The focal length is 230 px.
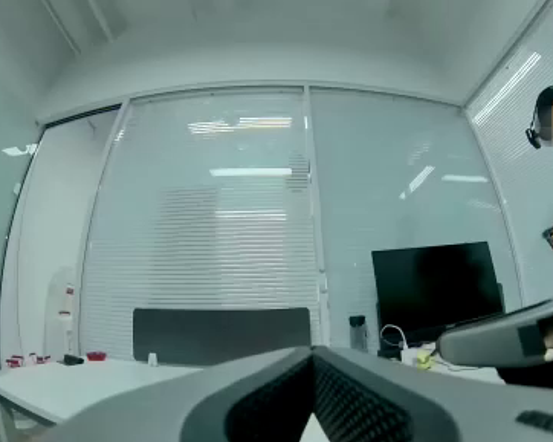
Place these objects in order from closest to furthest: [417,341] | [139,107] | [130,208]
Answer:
[417,341], [130,208], [139,107]

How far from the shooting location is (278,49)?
1.634 meters

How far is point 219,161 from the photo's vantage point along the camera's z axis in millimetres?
1281

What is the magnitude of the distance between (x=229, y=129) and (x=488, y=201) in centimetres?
174.0

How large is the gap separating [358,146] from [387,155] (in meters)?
0.188

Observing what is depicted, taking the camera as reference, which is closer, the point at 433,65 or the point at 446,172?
the point at 446,172

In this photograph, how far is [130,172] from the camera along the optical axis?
127.7 cm

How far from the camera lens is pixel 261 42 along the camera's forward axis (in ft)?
5.486

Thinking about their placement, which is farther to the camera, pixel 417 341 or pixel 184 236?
pixel 184 236

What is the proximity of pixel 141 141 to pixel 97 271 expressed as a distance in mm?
816

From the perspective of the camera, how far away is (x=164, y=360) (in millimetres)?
882

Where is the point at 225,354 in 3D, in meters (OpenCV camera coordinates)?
(-0.230, 0.560, 0.889)

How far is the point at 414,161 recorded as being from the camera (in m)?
1.257

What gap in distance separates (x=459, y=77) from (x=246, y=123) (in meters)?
2.011

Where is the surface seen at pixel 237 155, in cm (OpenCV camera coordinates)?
(-22.4, -37.3, 129.4)

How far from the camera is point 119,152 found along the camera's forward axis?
4.377 ft

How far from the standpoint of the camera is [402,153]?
50.29 inches

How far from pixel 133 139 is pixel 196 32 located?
1.242 meters

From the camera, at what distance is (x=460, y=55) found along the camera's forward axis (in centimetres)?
158.1

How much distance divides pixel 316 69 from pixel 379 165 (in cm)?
92.4

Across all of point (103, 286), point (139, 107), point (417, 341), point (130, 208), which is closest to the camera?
point (417, 341)

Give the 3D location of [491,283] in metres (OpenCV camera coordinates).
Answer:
(1.000, 0.286, 0.781)

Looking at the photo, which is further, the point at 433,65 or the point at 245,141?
the point at 433,65
